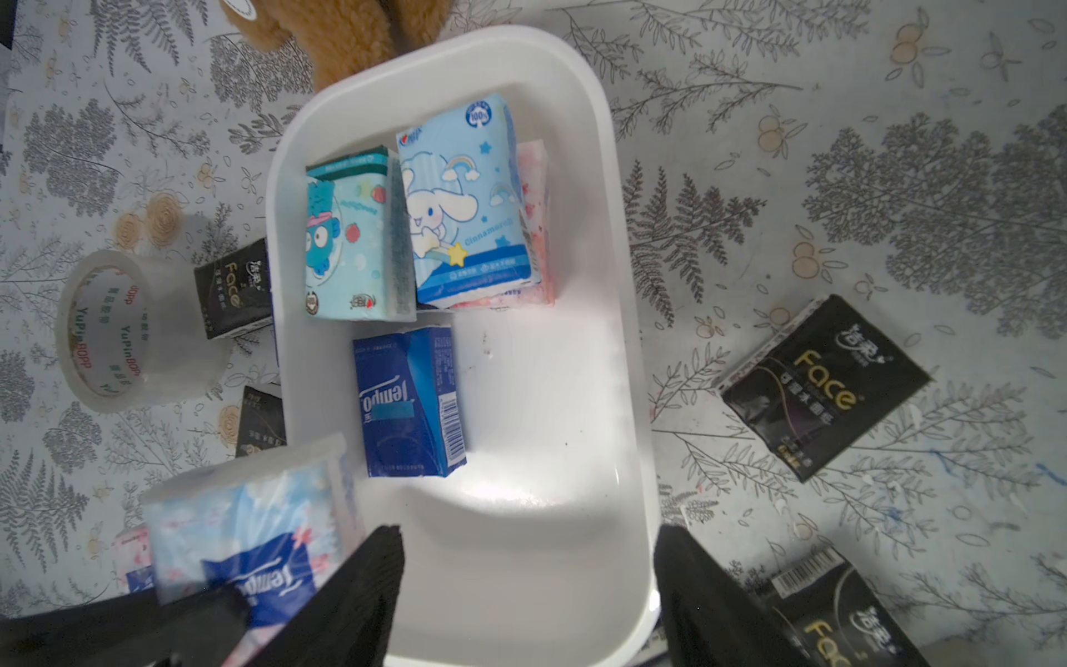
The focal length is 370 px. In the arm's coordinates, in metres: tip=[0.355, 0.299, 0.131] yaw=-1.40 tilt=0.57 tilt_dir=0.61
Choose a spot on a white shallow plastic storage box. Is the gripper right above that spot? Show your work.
White shallow plastic storage box: pixel (528, 585)
Going straight down, the gripper lands at: (584, 444)
Error right in the picture ≈ -0.028 m
Error up in the picture ≈ -0.066 m
Picture right, in the arm's axes = (cos(yaw), sin(yaw)) = (cos(-1.40), sin(-1.40)) = (0.170, -0.985)
Picture up, in the arm's axes = (-sin(yaw), cos(yaw)) = (0.985, 0.170)
Move = error right × picture right + error up × picture up = -0.028 × (0.170, -0.985) + (-0.066) × (0.985, 0.170) = (-0.070, 0.016) m
Goal = tip + move = (0.355, 0.299) + (-0.070, 0.016) = (0.285, 0.315) m
Distance to move = √((-0.070)² + 0.016²) = 0.072 m
Lined up (within 0.02 m)? 0.072 ≥ 0.02, so no
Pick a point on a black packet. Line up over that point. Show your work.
Black packet: pixel (828, 376)
Going straight down, the gripper lands at: (584, 444)
Error right in the picture ≈ 0.105 m
Error up in the picture ≈ 0.038 m
Picture right, in the arm's axes = (cos(yaw), sin(yaw)) = (cos(-1.40), sin(-1.40)) = (0.170, -0.985)
Picture up, in the arm's axes = (-sin(yaw), cos(yaw)) = (0.985, 0.170)
Move = error right × picture right + error up × picture up = 0.105 × (0.170, -0.985) + 0.038 × (0.985, 0.170) = (0.055, -0.097) m
Goal = tip + move = (0.355, 0.299) + (0.055, -0.097) = (0.410, 0.202) m
Distance to move = √(0.055² + (-0.097)²) = 0.112 m
Lined up already (within 0.02 m)? 0.112 ≥ 0.02, so no
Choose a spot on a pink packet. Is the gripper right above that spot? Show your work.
Pink packet: pixel (531, 156)
Going straight down, the gripper lands at: (584, 444)
Error right in the picture ≈ -0.021 m
Error up in the picture ≈ 0.133 m
Picture right, in the arm's axes = (cos(yaw), sin(yaw)) = (cos(-1.40), sin(-1.40)) = (0.170, -0.985)
Picture up, in the arm's axes = (-sin(yaw), cos(yaw)) = (0.985, 0.170)
Move = error right × picture right + error up × picture up = -0.021 × (0.170, -0.985) + 0.133 × (0.985, 0.170) = (0.127, 0.043) m
Goal = tip + move = (0.355, 0.299) + (0.127, 0.043) = (0.482, 0.342) m
Distance to move = √(0.127² + 0.043²) = 0.134 m
Lined up (within 0.02 m)? 0.134 ≥ 0.02, so no
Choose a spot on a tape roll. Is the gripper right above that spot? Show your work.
Tape roll: pixel (164, 355)
Going straight down, the gripper lands at: (584, 444)
Error right in the picture ≈ -0.260 m
Error up in the picture ≈ 0.043 m
Picture right, in the arm's axes = (cos(yaw), sin(yaw)) = (cos(-1.40), sin(-1.40)) = (0.170, -0.985)
Picture up, in the arm's axes = (-sin(yaw), cos(yaw)) = (0.985, 0.170)
Move = error right × picture right + error up × picture up = -0.260 × (0.170, -0.985) + 0.043 × (0.985, 0.170) = (-0.002, 0.263) m
Goal = tip + move = (0.355, 0.299) + (-0.002, 0.263) = (0.353, 0.562) m
Distance to move = √((-0.002)² + 0.263²) = 0.263 m
Lined up (within 0.02 m)? 0.263 ≥ 0.02, so no
